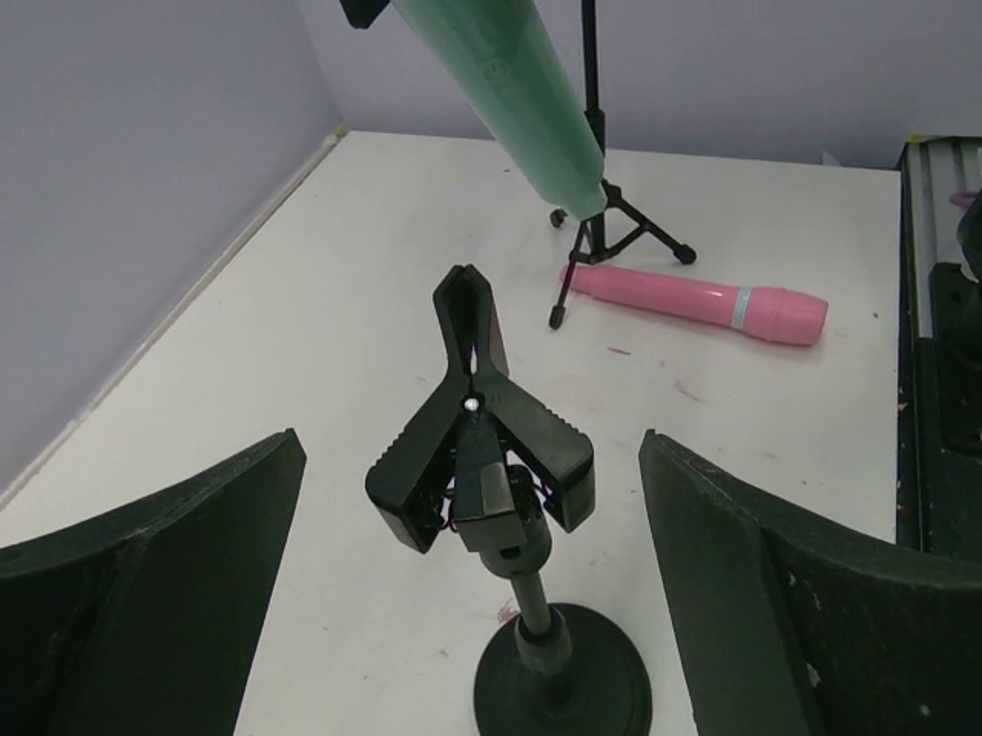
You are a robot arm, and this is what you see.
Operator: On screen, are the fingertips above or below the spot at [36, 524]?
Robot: above
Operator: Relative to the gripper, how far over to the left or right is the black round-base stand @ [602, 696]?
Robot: right by 7 centimeters
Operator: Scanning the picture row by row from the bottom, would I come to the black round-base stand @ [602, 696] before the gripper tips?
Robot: yes
